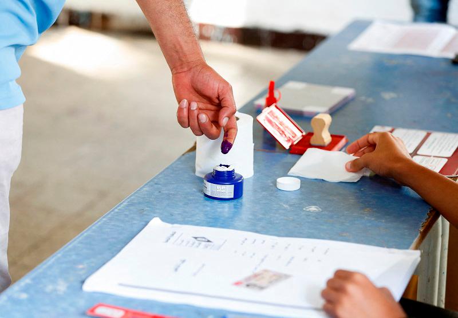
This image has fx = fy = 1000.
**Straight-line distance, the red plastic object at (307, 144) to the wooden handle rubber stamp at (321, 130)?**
4.4 centimeters

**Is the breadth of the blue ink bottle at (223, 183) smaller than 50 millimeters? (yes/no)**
no

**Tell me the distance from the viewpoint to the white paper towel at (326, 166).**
188.2 centimeters

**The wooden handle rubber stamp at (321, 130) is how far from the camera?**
198.0 centimeters

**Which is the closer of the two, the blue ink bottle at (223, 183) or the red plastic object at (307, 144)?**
the blue ink bottle

